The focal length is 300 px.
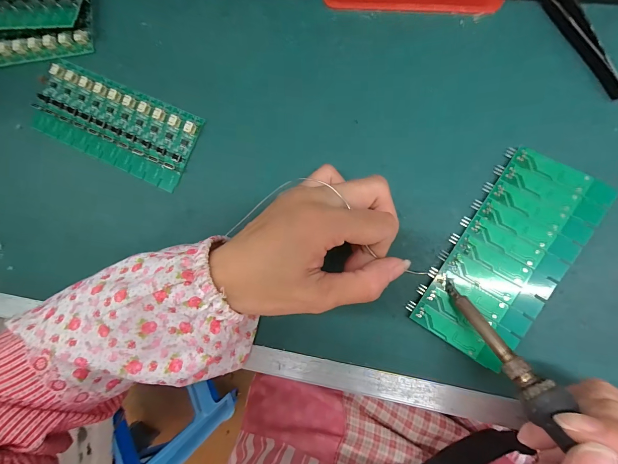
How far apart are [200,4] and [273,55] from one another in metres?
0.08

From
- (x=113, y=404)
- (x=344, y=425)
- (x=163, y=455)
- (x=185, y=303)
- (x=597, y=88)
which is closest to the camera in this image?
(x=185, y=303)

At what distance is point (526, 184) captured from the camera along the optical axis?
198 millimetres

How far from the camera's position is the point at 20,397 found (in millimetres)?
175

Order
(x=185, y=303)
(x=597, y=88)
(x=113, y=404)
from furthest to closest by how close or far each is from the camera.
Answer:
(x=113, y=404) > (x=597, y=88) > (x=185, y=303)

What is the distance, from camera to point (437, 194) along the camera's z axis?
215mm

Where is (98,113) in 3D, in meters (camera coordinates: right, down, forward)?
(-0.170, -0.095, 0.244)

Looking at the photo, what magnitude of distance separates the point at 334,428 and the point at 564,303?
0.829 ft

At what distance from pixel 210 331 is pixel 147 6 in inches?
10.48

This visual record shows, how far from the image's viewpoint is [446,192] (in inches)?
8.42

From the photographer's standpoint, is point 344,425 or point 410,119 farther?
point 344,425

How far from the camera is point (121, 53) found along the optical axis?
24.9 centimetres

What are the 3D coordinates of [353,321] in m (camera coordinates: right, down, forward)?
(0.032, 0.064, 0.210)

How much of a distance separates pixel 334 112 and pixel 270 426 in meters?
0.34

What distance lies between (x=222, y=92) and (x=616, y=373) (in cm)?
34.2

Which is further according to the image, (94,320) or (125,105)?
(125,105)

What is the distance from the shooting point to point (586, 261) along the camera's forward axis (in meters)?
0.20

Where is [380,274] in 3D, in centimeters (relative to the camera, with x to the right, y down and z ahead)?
(4.1, 2.4, 16.6)

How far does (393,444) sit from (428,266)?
0.21 meters

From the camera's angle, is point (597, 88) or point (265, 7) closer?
point (597, 88)

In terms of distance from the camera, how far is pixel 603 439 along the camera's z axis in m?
0.12

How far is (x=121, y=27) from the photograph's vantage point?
0.820 ft

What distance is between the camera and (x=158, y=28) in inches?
9.74
